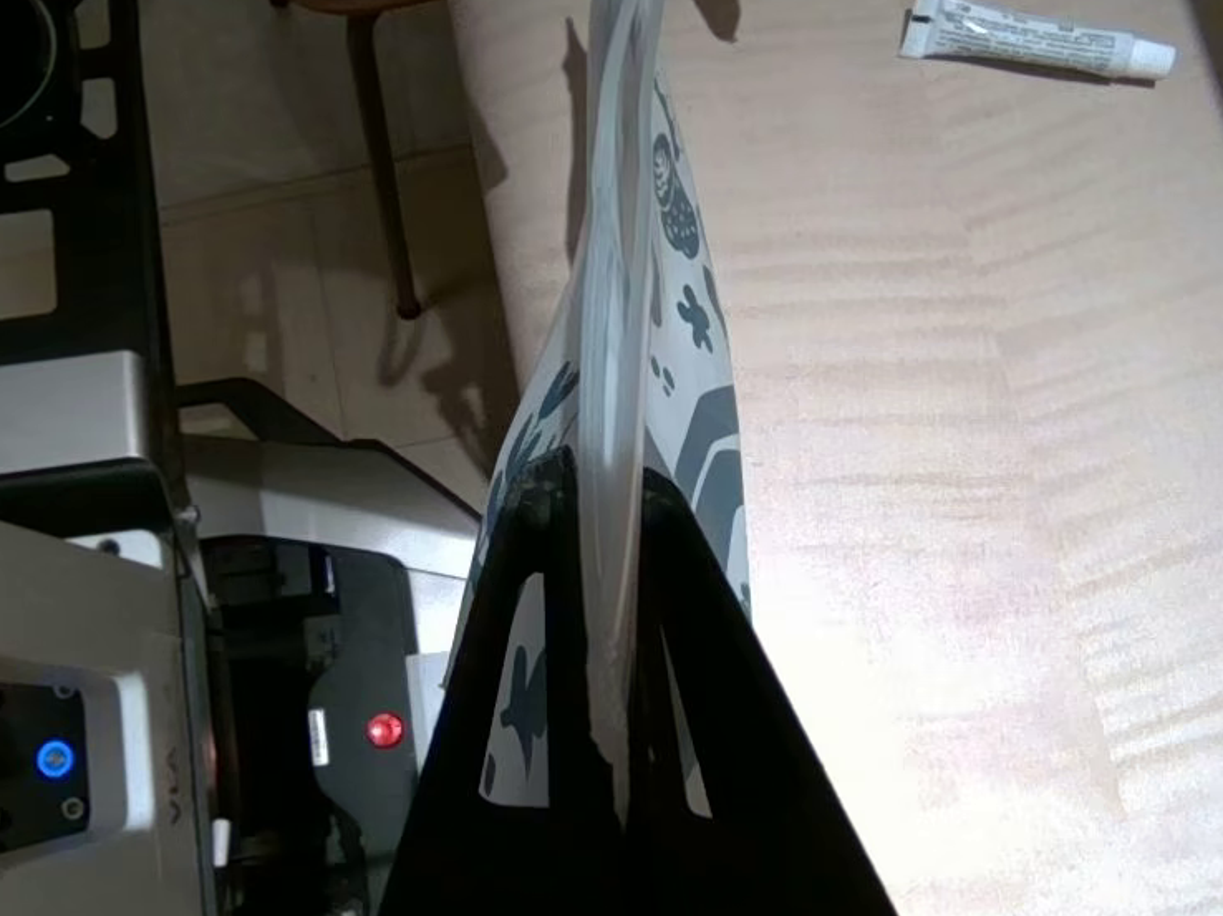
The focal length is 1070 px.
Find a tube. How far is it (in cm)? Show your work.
Location: (1033, 48)
Edges: (905, 20), (1175, 51)
Apparent size = sqrt((1175 - 905)^2 + (51 - 20)^2) = 272 px
Physical size ≈ 7.6 cm
Distance from the camera = focal length * physical size / apparent size = 1070 * 7.6 / 272 = 29.9 cm
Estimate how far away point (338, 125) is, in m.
1.17
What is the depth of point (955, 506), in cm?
29.6
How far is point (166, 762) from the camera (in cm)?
45.2
